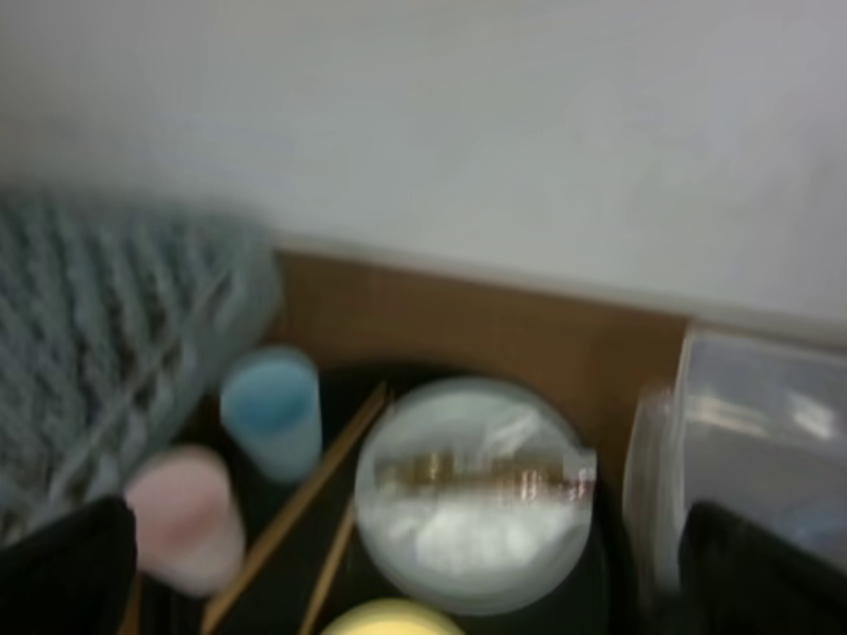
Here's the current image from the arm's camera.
The side of the gripper that the plate located at (x=472, y=485) is on is the right.
Ignoring sideways offset, the plate located at (x=472, y=485) is ahead of the fingertips along the gripper's axis by twenty-nine centimetres.
